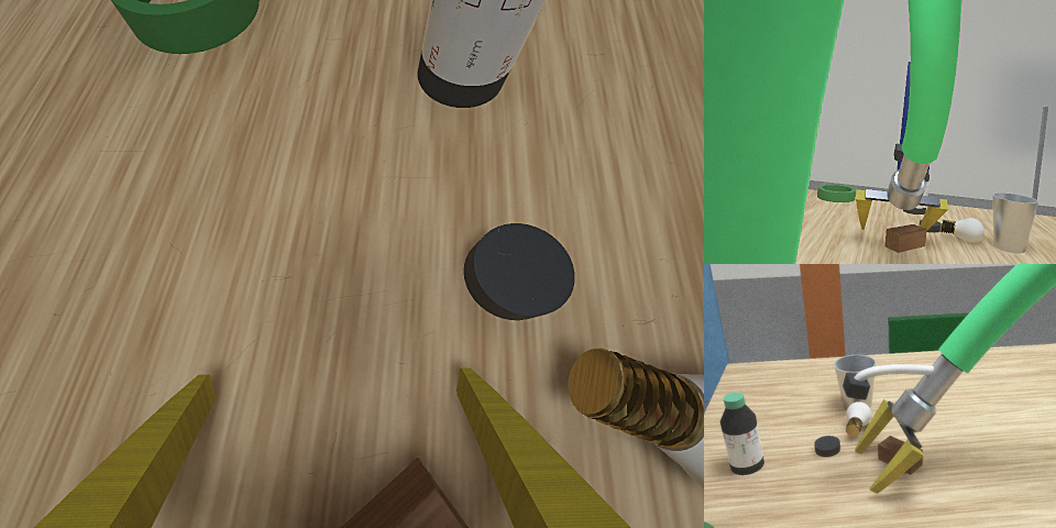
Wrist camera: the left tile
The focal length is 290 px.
What distance separates the point at [649, 300] from the camera?
[1] 13.6 cm
[2] 7.6 cm
1
What depth would a depth sensor at the camera report for the cap at [520, 272]?
[1] 12.8 cm
[2] 6.4 cm
1
the camera and the point at [122, 368] more than 30 cm apart?
[1] Yes
[2] No
2
Depth to the point at [675, 317], please.
[1] 13.3 cm
[2] 20.3 cm
1
depth of the point at [205, 340]
[1] 25.0 cm
[2] 13.8 cm
2
